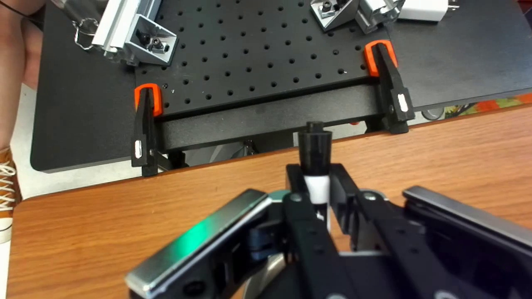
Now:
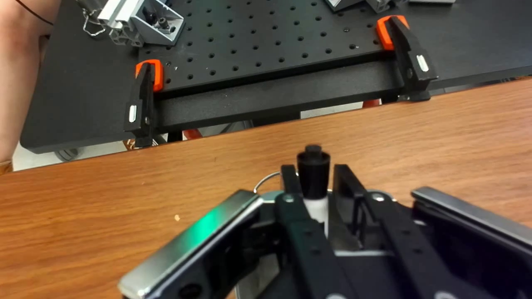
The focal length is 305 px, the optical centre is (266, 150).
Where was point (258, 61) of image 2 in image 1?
[252, 85]
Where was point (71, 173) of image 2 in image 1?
[86, 201]
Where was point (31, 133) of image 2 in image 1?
[39, 156]
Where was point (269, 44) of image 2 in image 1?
[262, 66]
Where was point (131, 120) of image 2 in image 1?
[138, 156]
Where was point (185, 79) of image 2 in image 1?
[182, 104]
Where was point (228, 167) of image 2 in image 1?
[229, 196]
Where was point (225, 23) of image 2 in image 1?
[217, 40]
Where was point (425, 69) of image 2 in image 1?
[405, 109]
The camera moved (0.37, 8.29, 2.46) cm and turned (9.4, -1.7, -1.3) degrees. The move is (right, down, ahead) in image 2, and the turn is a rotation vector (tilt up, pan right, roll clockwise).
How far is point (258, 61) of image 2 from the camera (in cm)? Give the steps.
Match in image 1: (252, 85)
Lens distortion: small
Without the rotation = (252, 85) rotated by (-9.4, 1.7, 1.3) degrees = (262, 136)
Disparity in y = 136 − 61 = 75 px
Pixels from centre = 136 − 150 = -14 px
Depth = (focal length × move down − pixels from centre × move ahead) ÷ disparity = (305 × 8.29 − (-14) × 2.46) ÷ 75 = (2528.45 − (-34.44)) ÷ 75 = 2562.89 ÷ 75 = 34.2 cm
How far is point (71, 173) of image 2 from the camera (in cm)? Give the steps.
Match in image 1: (86, 201)
Lens distortion: small
Without the rotation = (86, 201) rotated by (-9.4, 1.7, 1.3) degrees = (89, 249)
Disparity in y = 249 − 173 = 76 px
Pixels from centre = 249 − 150 = 99 px
Depth = (focal length × move down − pixels from centre × move ahead) ÷ disparity = (305 × 8.29 − 99 × 2.46) ÷ 76 = (2528.45 − 243.54) ÷ 76 = 2284.91 ÷ 76 = 30.1 cm
